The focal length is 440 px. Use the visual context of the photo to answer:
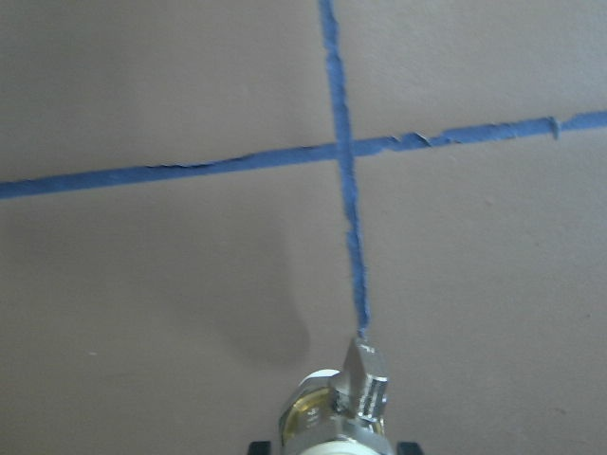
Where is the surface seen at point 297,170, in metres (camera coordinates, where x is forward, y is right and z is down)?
(0.256, -0.004, -0.035)

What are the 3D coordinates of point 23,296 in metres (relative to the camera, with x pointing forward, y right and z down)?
(0.251, -0.160, 0.038)

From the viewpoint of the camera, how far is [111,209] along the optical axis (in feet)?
0.83

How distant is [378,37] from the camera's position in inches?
10.24

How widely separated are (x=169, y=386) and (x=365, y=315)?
4.66 inches

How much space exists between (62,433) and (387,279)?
203mm

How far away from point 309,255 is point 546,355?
0.15 m

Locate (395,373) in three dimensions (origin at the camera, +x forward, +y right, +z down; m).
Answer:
(0.250, 0.052, 0.081)

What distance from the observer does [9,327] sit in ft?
0.82

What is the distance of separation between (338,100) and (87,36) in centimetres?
15.2

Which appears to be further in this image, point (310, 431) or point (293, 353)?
point (293, 353)

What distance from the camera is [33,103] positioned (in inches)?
10.11

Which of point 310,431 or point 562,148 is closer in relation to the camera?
point 310,431

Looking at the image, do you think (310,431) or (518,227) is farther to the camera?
(518,227)

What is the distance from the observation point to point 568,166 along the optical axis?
0.845ft

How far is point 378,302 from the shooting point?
0.829 feet

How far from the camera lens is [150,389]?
0.818 ft

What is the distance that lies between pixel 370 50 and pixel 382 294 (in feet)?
0.47

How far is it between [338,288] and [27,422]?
7.51 inches

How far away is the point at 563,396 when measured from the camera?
0.25 metres

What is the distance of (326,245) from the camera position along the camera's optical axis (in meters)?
0.25
